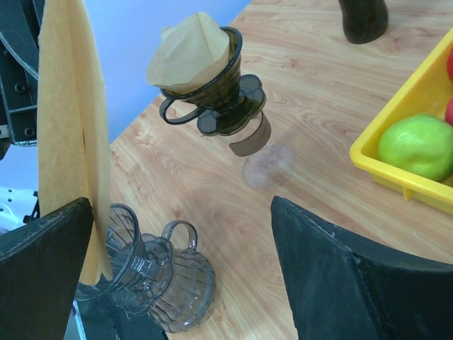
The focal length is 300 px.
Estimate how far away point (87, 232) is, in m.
0.14
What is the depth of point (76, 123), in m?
0.14
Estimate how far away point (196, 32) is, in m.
0.33
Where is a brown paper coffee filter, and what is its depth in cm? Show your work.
Pixel: (73, 148)
Edges: (37, 142), (108, 141)
Span in pixels = √((108 - 37)² + (142 - 141)²) = 71 px
Physical span ≈ 3.3 cm
Distance = focal length · physical span / span in pixels = 300 · 3.3 / 71 = 13.9 cm
